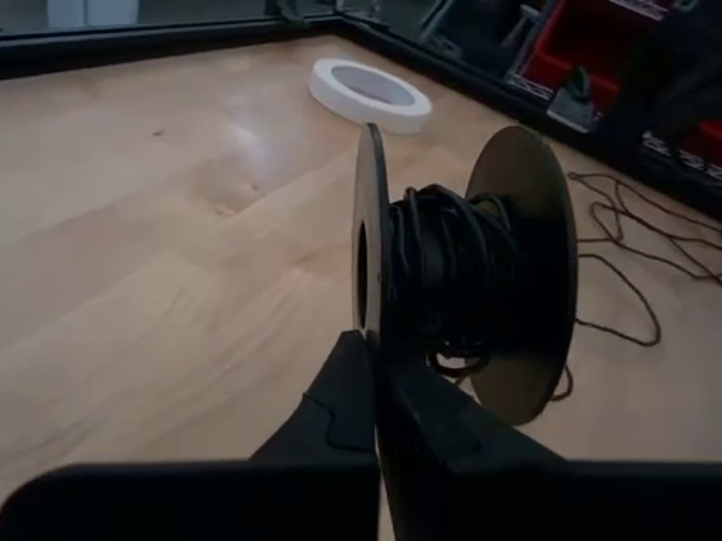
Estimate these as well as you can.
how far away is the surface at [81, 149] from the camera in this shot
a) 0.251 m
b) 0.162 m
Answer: a) 0.251 m
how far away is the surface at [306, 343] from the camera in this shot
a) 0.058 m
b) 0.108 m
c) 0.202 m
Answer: c) 0.202 m
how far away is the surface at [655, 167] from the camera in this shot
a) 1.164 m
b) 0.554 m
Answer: b) 0.554 m
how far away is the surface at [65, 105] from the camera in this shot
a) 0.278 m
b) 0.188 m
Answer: a) 0.278 m
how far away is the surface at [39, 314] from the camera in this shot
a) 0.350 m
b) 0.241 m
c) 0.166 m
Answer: c) 0.166 m
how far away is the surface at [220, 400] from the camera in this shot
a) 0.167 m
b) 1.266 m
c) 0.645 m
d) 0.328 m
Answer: a) 0.167 m
